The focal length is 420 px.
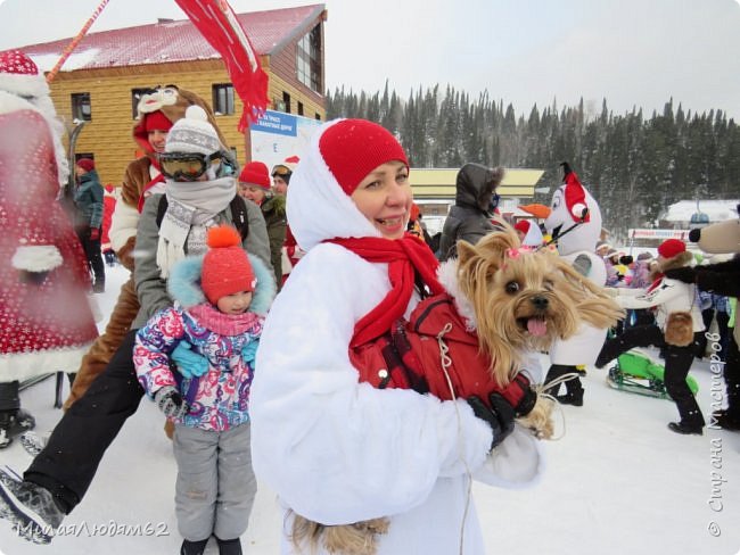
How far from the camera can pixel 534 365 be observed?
1253 mm

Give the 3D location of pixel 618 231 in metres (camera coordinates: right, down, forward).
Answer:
(26.07, -4.83, 43.56)

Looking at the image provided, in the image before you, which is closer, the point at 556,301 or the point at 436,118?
the point at 556,301

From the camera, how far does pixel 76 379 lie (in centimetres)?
277

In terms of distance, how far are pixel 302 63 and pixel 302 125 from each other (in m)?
10.4

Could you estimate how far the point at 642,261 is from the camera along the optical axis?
343 inches

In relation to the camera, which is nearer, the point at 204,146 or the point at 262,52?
the point at 204,146

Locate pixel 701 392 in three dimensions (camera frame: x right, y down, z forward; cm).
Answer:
(440, 153, 552)

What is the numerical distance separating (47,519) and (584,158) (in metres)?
64.8

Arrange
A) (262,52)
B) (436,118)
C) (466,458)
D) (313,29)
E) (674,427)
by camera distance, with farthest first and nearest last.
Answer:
(436,118), (313,29), (262,52), (674,427), (466,458)

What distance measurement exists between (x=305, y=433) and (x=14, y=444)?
3.37m

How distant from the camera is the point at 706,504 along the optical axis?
3.07 meters

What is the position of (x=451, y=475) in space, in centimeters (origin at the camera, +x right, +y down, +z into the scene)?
(22, 54, 112)

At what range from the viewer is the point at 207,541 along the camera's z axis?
2.32m

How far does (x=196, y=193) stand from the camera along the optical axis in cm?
243

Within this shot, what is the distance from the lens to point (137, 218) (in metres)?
2.82

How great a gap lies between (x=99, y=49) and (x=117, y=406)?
67.6 feet

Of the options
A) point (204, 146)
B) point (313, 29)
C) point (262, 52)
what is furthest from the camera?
point (313, 29)

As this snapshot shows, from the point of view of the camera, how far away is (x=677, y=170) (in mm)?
41156

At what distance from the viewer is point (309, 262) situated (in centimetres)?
107

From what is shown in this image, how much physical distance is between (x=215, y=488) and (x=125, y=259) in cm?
156

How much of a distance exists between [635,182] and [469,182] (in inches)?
2025

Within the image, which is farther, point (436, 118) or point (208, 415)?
point (436, 118)
